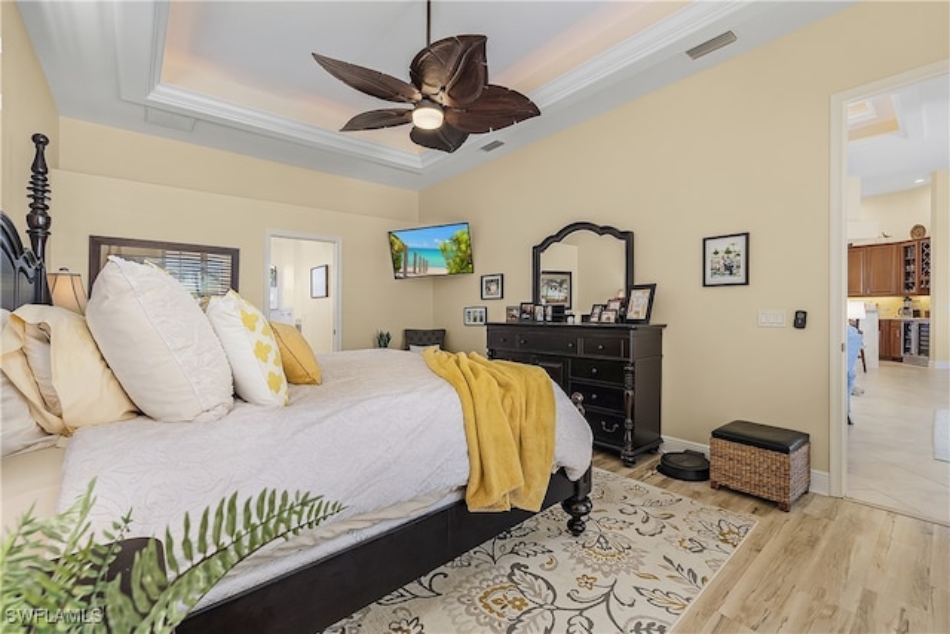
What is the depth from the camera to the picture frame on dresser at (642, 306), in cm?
367.6
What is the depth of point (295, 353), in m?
1.943
